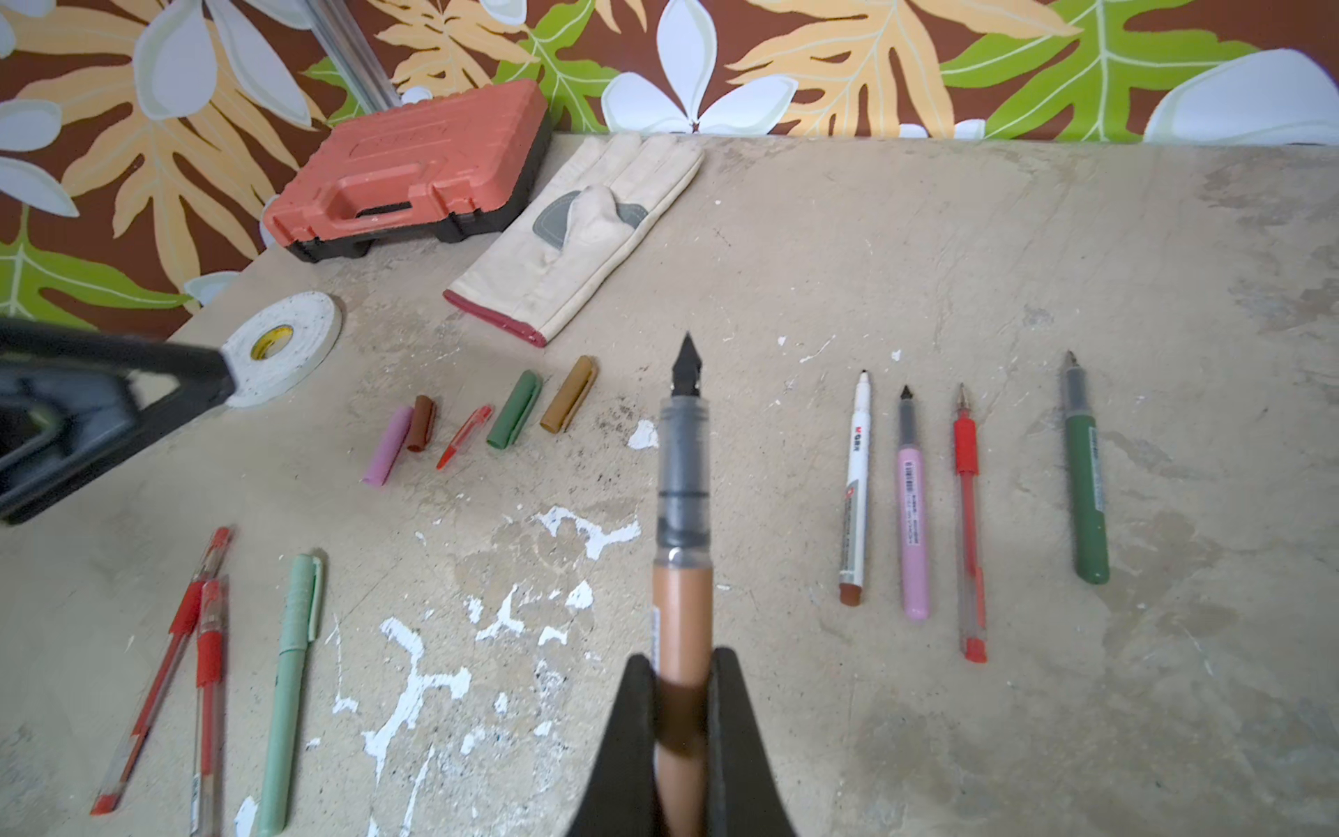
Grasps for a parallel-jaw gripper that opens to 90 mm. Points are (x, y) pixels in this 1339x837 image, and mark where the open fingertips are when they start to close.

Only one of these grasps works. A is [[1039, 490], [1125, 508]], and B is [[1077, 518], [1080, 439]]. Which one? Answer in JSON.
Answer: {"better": "A", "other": "too_narrow"}

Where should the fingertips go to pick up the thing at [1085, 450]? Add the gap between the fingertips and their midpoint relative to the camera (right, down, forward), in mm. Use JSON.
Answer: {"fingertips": [[1038, 456], [1118, 469]], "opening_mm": 33, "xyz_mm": [206, 21, 235]}

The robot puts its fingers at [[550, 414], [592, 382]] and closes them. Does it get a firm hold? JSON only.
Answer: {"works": false, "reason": "too_narrow"}

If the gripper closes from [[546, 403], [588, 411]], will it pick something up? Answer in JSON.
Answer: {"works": true}

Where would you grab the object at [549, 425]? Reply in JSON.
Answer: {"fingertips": [[551, 393], [593, 404]]}

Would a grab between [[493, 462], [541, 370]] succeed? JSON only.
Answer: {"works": true}

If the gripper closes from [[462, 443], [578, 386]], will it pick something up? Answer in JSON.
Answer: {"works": false, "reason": "blocked"}

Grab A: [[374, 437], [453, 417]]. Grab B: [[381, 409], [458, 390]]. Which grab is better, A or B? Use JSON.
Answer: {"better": "A", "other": "slips"}

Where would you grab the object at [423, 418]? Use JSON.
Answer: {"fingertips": [[367, 443], [453, 444]]}

